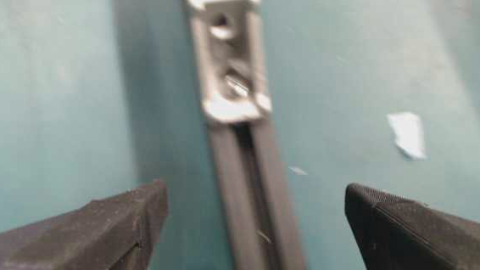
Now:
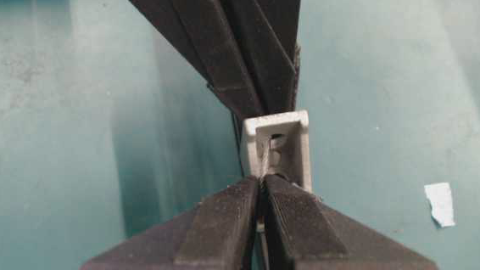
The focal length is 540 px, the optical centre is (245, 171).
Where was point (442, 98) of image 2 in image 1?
[407, 31]
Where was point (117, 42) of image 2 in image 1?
out of view
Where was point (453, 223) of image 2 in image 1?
moved
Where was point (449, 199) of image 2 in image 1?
[414, 128]
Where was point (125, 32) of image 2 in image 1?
out of view
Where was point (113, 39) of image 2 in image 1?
out of view
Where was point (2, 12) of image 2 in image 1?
out of view
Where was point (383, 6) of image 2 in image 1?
out of view
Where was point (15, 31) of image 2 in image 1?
out of view
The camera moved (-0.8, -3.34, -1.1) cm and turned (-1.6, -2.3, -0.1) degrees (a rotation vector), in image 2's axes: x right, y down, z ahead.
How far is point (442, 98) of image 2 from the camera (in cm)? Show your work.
Same point in image 1: (407, 31)
Lens distortion: small
With the camera's turn undone = (407, 31) rotated by (1.6, 2.3, 0.1) degrees = (433, 13)
Parallax in y = 13 - 98 = -85 px
Pixels from centre = 13 - 171 = -158 px
Depth = (focal length × move down - pixels from centre × move ahead) / parallax = (540 × (-3.34) - (-158) × (-1.1)) / (-85) = (-1803.6 - 173.8) / (-85) = -1977.4 / (-85) = 23.3 cm
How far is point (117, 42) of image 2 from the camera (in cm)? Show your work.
Same point in image 1: out of view, so can't triangulate
Estimated depth ≈ 23.9 cm
